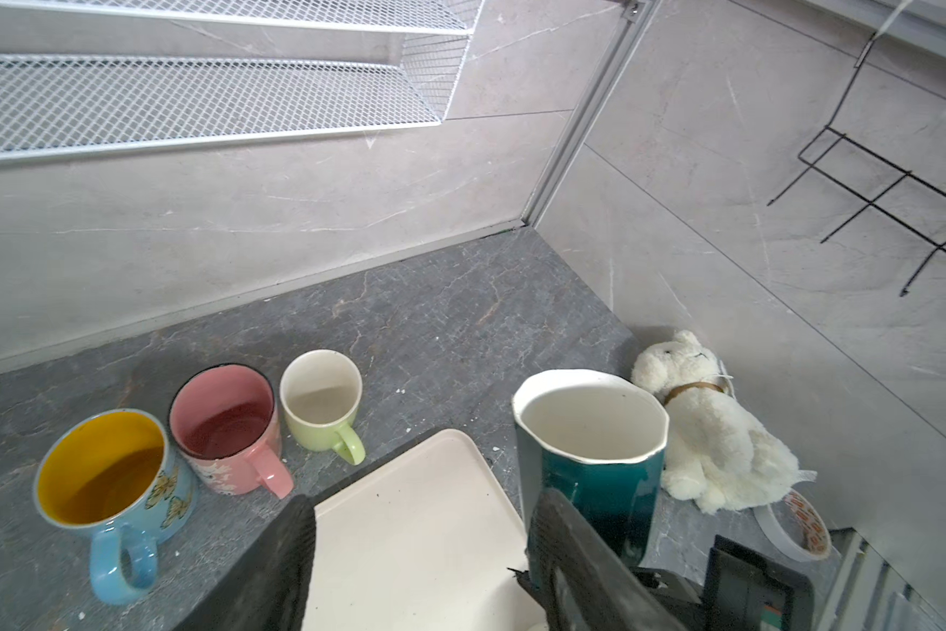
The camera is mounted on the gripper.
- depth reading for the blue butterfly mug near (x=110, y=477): 34.1cm
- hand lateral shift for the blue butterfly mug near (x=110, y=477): left by 29.7cm
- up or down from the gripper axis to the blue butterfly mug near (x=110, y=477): down
